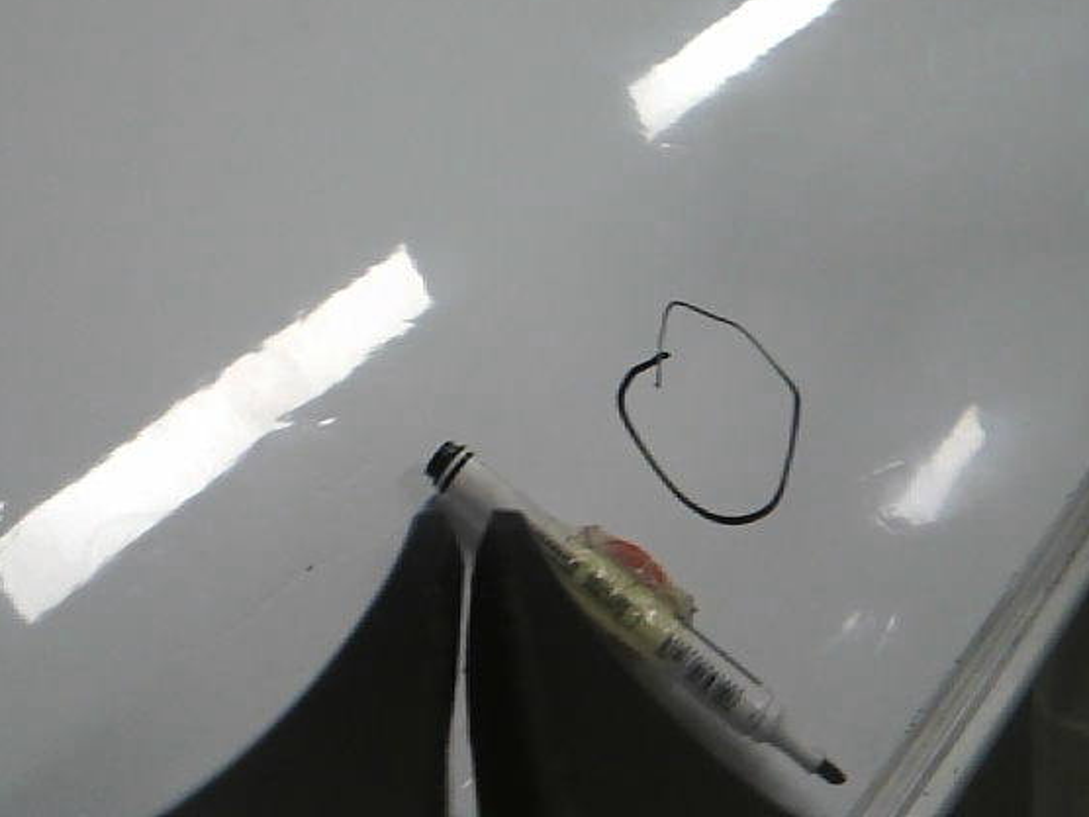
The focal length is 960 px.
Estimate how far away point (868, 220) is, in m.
0.408
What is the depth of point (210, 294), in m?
0.323
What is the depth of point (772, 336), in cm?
36.2
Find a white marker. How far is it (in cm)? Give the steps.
Location: (643, 620)
Edge pixels: (431, 458), (839, 782)
Size in the image = sqrt((839 - 431)^2 + (782 - 458)^2) = 521 px
Actual size ≈ 14.7 cm
Distance = focal length * actual size / size in the image = 960 * 14.7 / 521 = 27.1 cm
